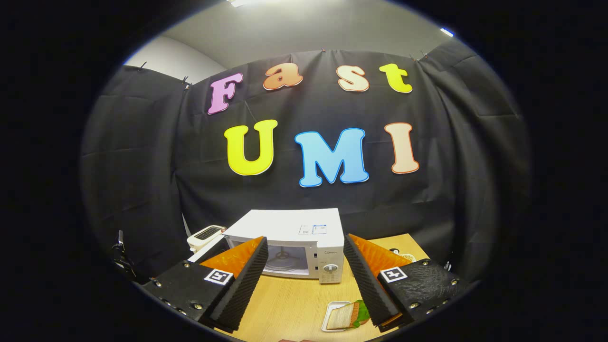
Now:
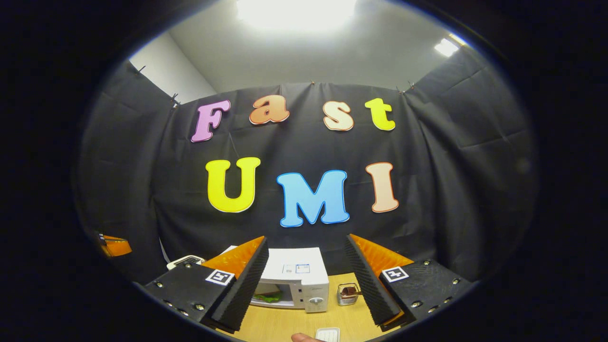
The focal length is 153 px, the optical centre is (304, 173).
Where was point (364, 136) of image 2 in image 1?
[380, 97]
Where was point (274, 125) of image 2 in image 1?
[288, 89]
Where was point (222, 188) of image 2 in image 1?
[241, 152]
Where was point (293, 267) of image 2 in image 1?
[310, 227]
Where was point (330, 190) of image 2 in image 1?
[349, 148]
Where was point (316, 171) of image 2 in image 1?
[333, 130]
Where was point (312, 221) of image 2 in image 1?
[331, 180]
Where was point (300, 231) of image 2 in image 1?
[319, 191]
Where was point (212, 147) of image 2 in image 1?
[229, 116]
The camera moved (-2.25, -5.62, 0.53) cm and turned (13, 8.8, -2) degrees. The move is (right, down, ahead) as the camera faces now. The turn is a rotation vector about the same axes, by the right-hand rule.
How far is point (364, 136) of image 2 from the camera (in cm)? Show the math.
In image 1: (380, 97)
Lens distortion: too large to triangulate
Estimated depth ≈ 82.3 cm
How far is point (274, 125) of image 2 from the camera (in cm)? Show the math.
In image 1: (288, 89)
Lens distortion: too large to triangulate
Estimated depth ≈ 77.9 cm
